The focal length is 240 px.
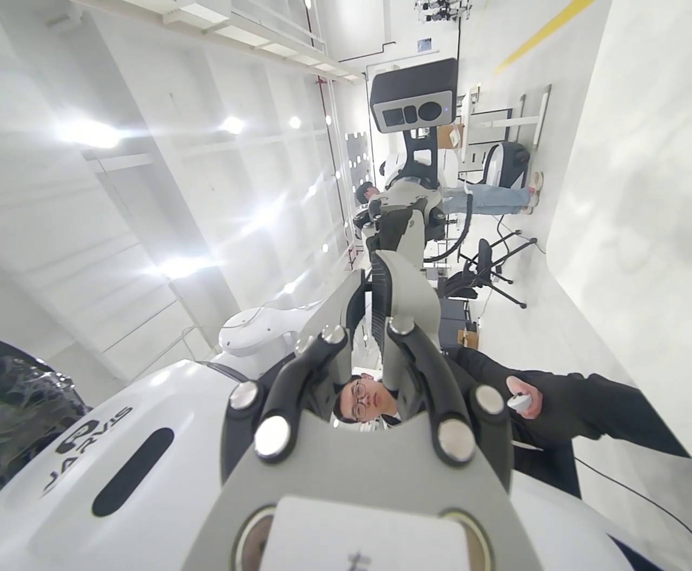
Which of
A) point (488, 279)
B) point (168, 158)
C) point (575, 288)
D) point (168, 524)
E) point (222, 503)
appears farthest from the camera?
point (168, 158)

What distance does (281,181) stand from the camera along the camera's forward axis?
4.433 m

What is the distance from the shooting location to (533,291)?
2248mm

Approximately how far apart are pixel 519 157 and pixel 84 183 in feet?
14.290

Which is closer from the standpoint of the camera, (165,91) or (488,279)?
(488,279)

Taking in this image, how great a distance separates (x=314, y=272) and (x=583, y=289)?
16.949 feet

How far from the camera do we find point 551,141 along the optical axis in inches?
77.92

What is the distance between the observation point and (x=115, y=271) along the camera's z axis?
265.6 cm

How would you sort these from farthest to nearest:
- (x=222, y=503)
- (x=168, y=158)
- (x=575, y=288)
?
1. (x=168, y=158)
2. (x=575, y=288)
3. (x=222, y=503)

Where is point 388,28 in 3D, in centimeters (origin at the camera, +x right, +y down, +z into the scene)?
(46.3, -510.2, 514.9)

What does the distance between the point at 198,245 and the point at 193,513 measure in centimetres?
382.2

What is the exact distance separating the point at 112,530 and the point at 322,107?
668.5 cm

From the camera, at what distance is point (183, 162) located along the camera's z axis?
3.062 m

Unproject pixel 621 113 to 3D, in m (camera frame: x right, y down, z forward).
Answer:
(0.290, -0.175, 0.274)

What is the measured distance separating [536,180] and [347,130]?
204.88 inches

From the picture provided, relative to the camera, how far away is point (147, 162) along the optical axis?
9.413 ft

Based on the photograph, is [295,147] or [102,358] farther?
[295,147]

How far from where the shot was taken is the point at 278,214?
4.371 meters

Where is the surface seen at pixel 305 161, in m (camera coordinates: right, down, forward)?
(-1.257, -2.167, 4.940)

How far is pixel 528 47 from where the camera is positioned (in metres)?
2.483

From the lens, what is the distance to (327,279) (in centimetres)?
564.9

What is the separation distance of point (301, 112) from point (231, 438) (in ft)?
19.461

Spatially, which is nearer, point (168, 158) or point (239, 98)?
point (168, 158)
